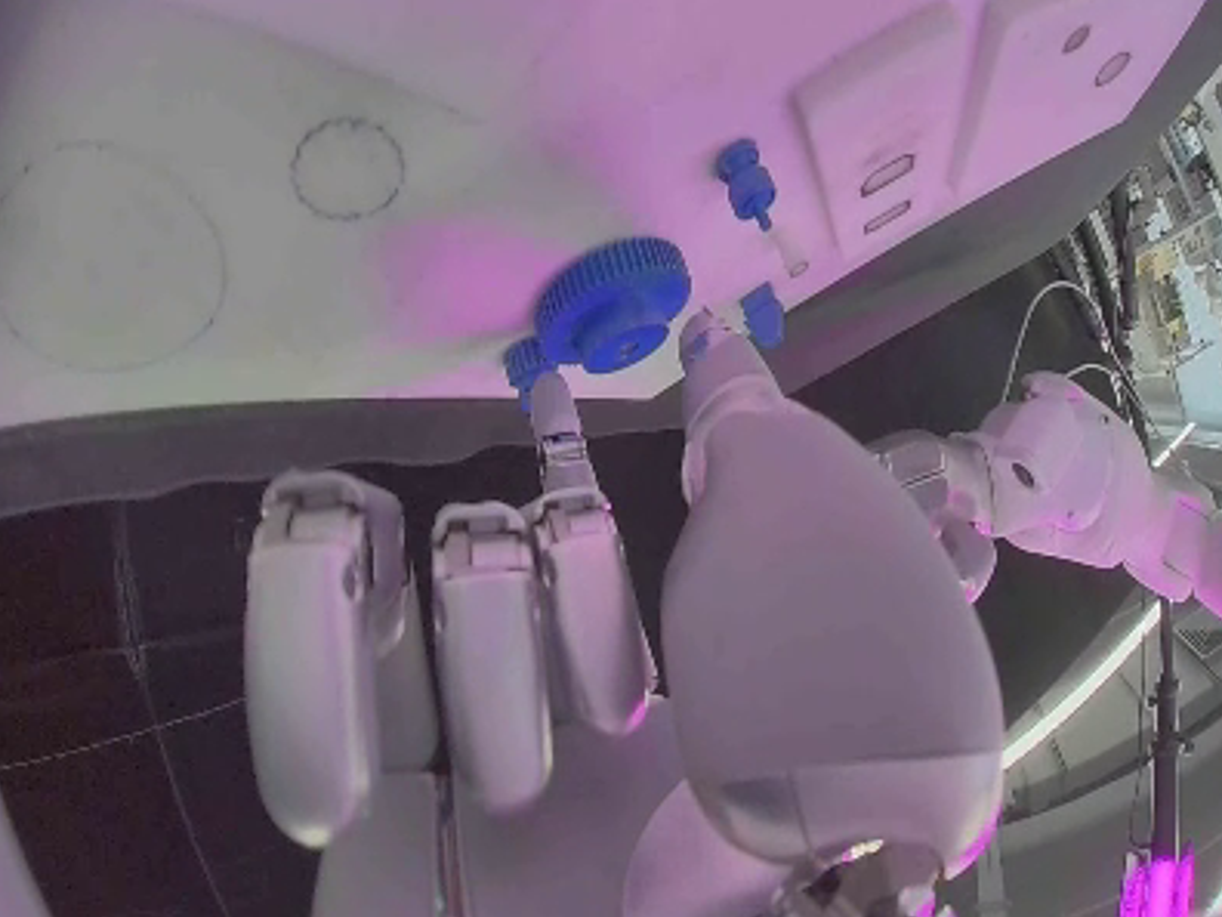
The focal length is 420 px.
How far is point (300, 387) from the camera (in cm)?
11.1
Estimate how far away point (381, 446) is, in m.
0.190
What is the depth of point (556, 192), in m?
0.100
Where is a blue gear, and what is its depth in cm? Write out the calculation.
Pixel: (612, 307)
Edges: (538, 332), (691, 282)
Apparent size = √((691 − 538)² + (332 − 282)²) = 161 px
True size ≈ 5.8 cm
Depth = focal length × true size ÷ apparent size = 420 × 5.8 ÷ 161 = 15.1 cm
